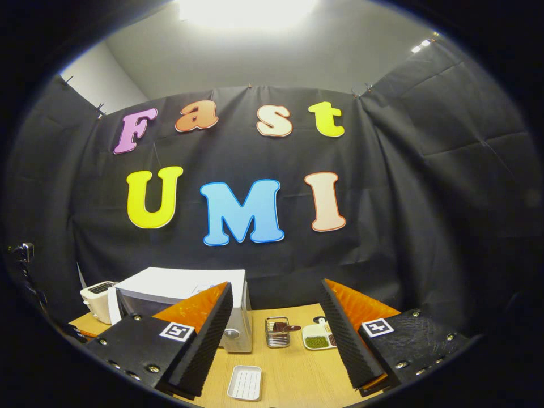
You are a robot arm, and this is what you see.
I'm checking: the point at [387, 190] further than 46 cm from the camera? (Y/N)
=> Y.
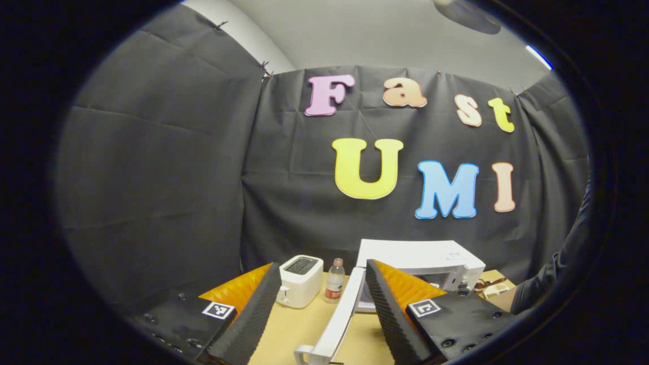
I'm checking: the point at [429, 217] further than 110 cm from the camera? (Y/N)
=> N.
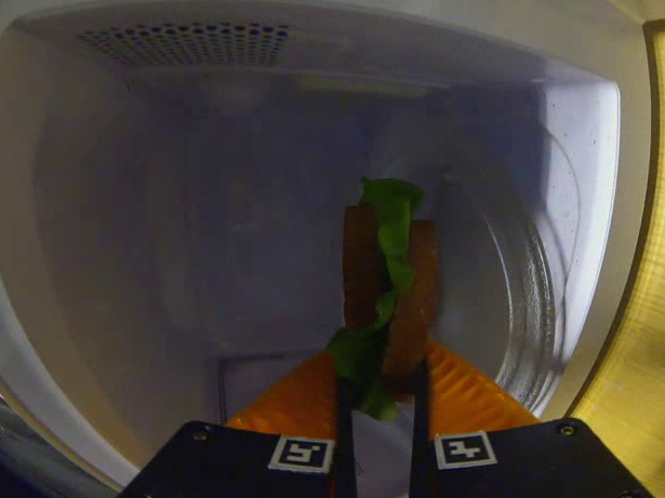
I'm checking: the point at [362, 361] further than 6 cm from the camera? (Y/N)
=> Y.
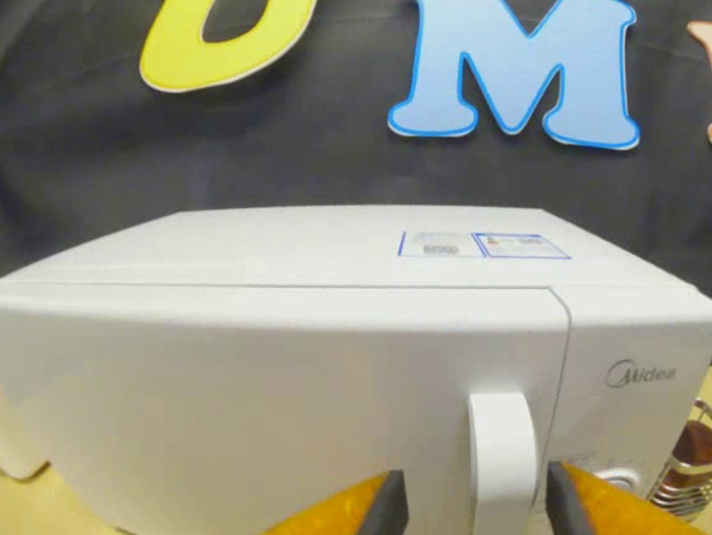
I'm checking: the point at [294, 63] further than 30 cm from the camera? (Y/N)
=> Y.
